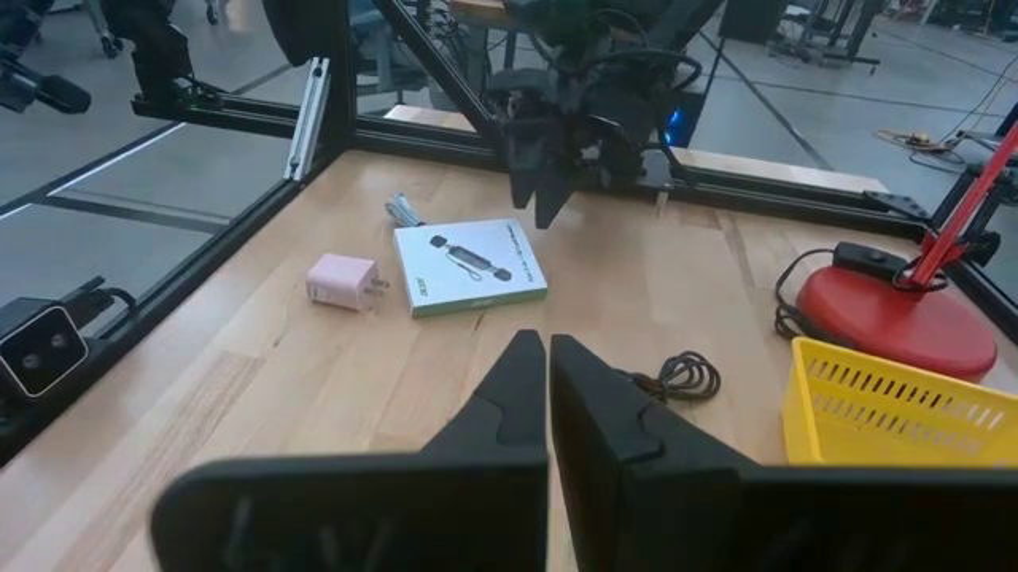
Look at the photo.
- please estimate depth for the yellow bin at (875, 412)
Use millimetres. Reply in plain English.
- In this image, the depth of the yellow bin at (875, 412) is roughly 356 mm.
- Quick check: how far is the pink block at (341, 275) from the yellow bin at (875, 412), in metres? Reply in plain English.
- The estimated distance from the yellow bin at (875, 412) to the pink block at (341, 275) is 0.400 m.
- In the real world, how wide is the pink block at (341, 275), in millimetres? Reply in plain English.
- The real width of the pink block at (341, 275) is roughly 48 mm.
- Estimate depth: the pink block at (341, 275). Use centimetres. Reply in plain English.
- Seen from the camera, the pink block at (341, 275) lies at a depth of 40.4 cm.
